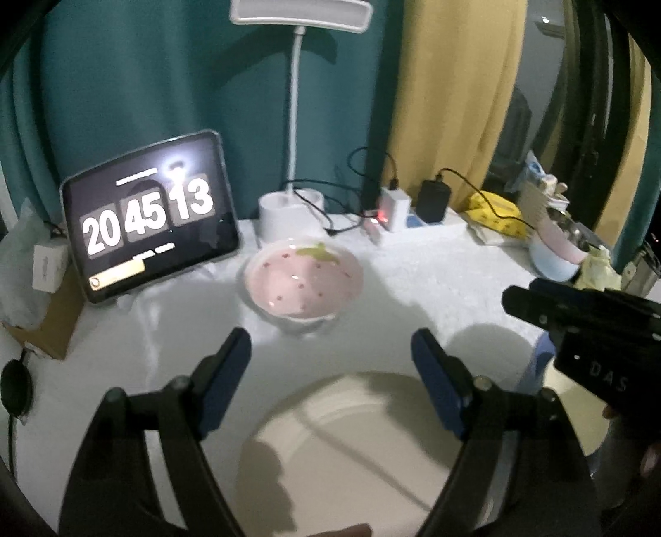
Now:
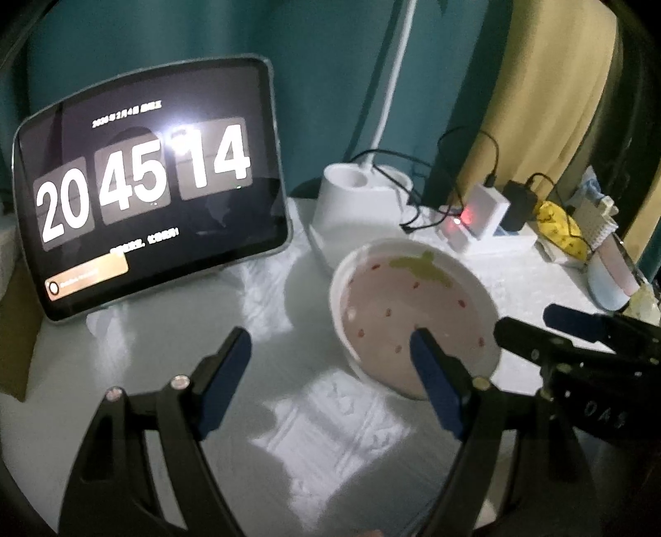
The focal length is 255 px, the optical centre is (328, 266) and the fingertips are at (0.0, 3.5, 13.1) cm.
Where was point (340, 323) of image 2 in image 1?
[260, 291]
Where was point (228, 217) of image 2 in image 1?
[202, 235]
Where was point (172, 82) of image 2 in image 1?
[161, 154]
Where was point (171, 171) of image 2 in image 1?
[167, 210]
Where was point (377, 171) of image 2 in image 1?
[295, 194]
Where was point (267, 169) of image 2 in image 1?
[223, 205]
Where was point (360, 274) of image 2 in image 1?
[274, 260]
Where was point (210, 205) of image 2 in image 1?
[191, 229]
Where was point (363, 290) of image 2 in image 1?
[278, 270]
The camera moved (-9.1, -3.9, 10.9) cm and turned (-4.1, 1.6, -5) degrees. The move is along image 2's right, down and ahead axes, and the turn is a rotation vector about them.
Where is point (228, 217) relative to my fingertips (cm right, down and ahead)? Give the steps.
Match in image 1: (202, 235)
Lens distortion: too large to triangulate
Depth ≈ 18.7 cm
Right of the camera ≈ -7.9 cm
Down from the camera ≈ -3.9 cm
Offset = (right, down, depth) - fingertips = (-7.9, -3.9, 18.7) - (0.0, 3.5, 13.1) = (-7.9, -7.4, 5.6) cm
Would the fingertips close on that exact spot? no
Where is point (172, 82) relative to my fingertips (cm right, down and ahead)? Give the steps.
Match in image 1: (161, 154)
Lens distortion: too large to triangulate
Depth ≈ 12.8 cm
Right of the camera ≈ -12.0 cm
Down from the camera ≈ -14.2 cm
Offset = (right, down, depth) - fingertips = (-12.0, -14.2, 12.8) - (0.0, 3.5, 13.1) = (-12.0, -17.7, -0.3) cm
Would the fingertips close on that exact spot? no
